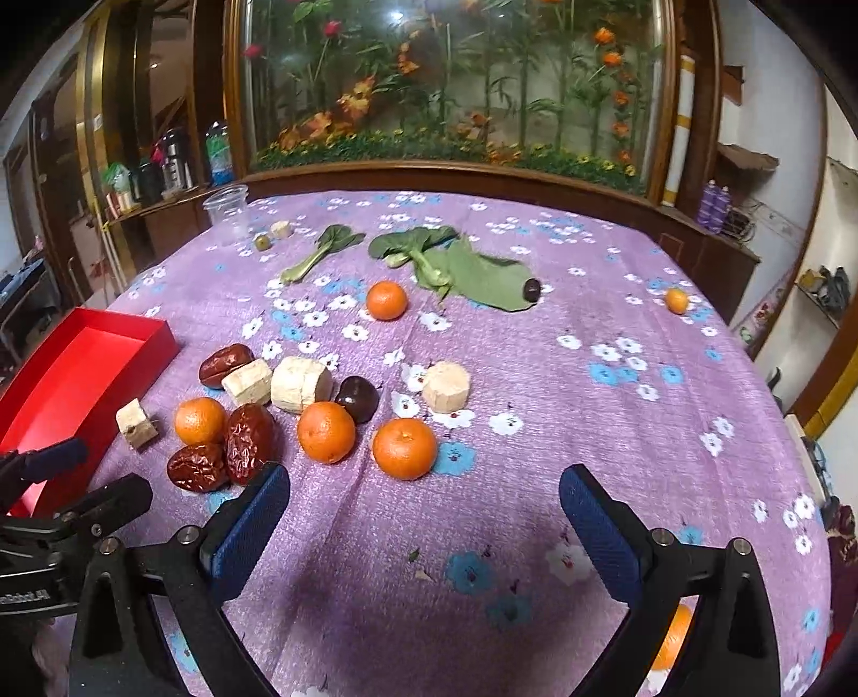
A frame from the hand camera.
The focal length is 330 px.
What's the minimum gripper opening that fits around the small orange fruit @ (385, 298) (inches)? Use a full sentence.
The breadth of the small orange fruit @ (385, 298) is about 1.3 in.

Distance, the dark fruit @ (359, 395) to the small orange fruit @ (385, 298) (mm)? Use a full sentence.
distance from the dark fruit @ (359, 395) to the small orange fruit @ (385, 298) is roughly 102 mm

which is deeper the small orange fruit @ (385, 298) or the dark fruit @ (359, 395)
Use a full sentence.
As for the small orange fruit @ (385, 298) and the dark fruit @ (359, 395), the farther away is the small orange fruit.

